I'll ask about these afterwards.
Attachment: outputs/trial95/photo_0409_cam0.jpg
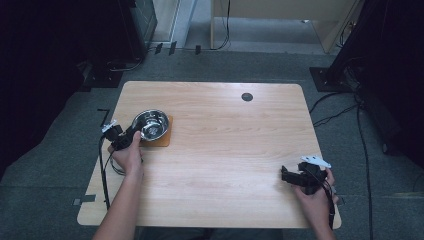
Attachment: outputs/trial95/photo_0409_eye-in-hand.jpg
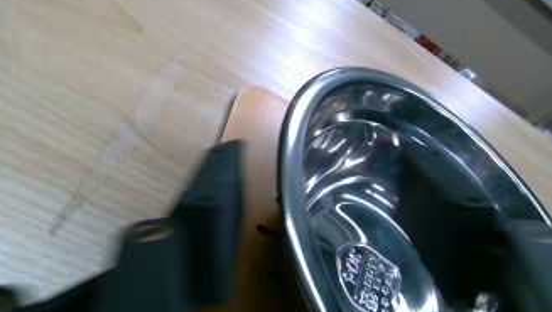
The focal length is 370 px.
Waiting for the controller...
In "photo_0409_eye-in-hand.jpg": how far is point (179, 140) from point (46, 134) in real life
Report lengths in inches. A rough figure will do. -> Going straight from point (46, 134) to point (179, 140) covers 2 in.
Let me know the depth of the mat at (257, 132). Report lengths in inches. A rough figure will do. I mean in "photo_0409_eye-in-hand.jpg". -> The distance from the camera to the mat at (257, 132) comes out to 7 in.
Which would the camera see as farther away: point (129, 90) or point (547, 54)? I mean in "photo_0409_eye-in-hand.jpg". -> Comparing point (129, 90) with point (547, 54), the object at greater depth is point (547, 54).
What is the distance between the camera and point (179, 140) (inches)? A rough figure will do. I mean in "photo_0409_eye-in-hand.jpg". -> The picture puts point (179, 140) at a depth of 6 in.
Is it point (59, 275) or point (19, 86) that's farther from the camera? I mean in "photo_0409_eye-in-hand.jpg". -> Depth comparison of point (59, 275) and point (19, 86): the farther is point (19, 86).
